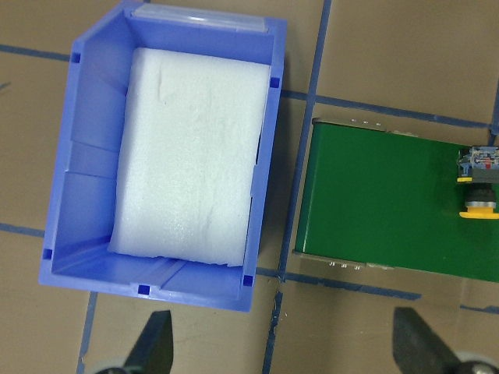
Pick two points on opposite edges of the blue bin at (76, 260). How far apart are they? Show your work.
Actual size: about 19.9 cm
Edge pixels: (60, 138), (269, 166)
Size in the image = sqrt((269 - 60)^2 + (166 - 138)^2) = 211 px
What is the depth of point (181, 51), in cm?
45.1
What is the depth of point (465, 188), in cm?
40.2
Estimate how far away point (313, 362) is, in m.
0.471
